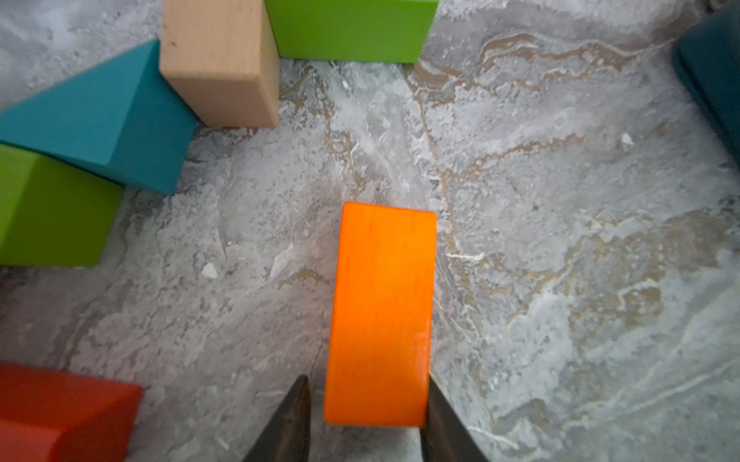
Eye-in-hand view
Input: Along the viewing direction, how far away is the teal wedge at (100, 116)? Roughly is fine. Spell it out.
Output: three inches
Input: Along the viewing direction, how far away is the orange brick at (382, 311)? Roughly is fine. Spell it out.
Output: three inches
Input: Along the viewing direction, how far away is pixel (229, 358)? Roughly is fine. Spell it out.
Output: four inches
Input: Along the viewing direction, how far away is the red block at (59, 412)? Roughly is fine. Spell it out.
Output: three inches
Input: Along the viewing direction, how far away is the tan block at (220, 59)? Roughly is fine. Spell it out.
Output: three inches
Input: Along the viewing direction, how far away is pixel (219, 17)? Roughly is fine. Spell it out.
Output: three inches
